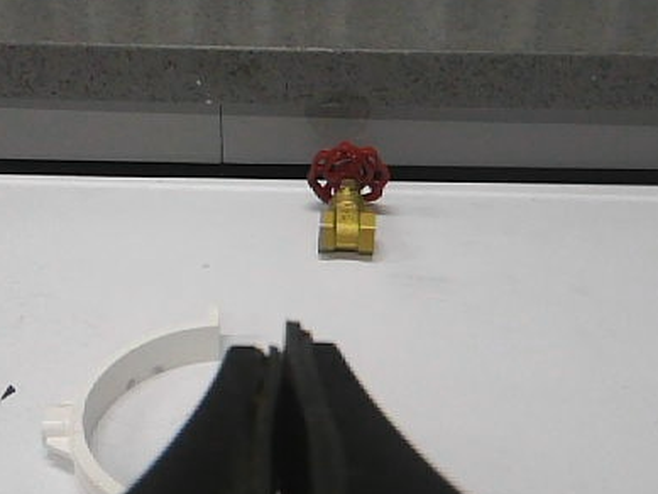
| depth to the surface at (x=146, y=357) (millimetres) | 396 |
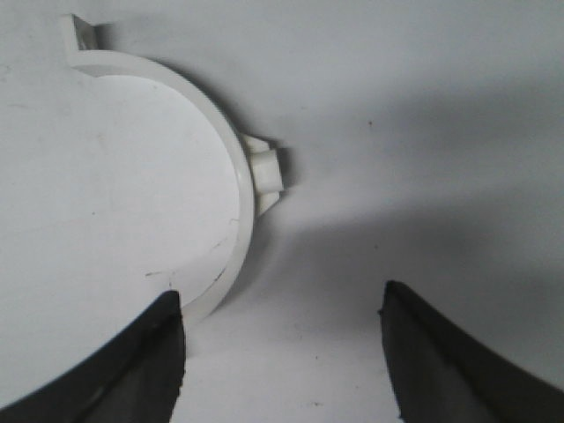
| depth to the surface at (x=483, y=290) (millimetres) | 198 |
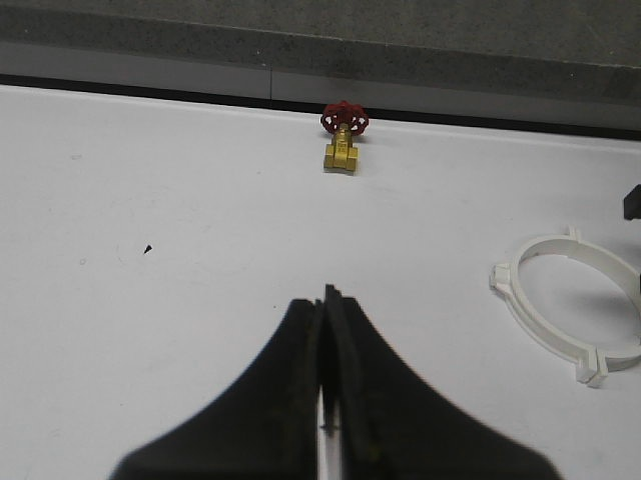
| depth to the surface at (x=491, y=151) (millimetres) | 560 |
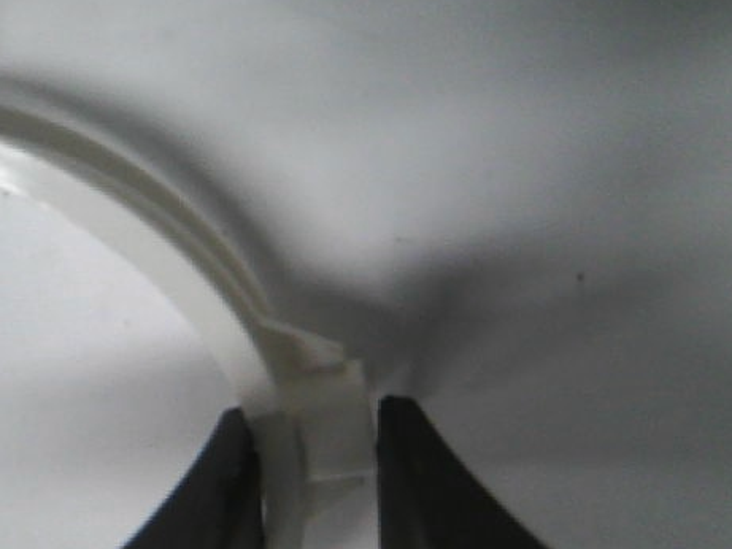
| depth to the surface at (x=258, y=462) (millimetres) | 95 |
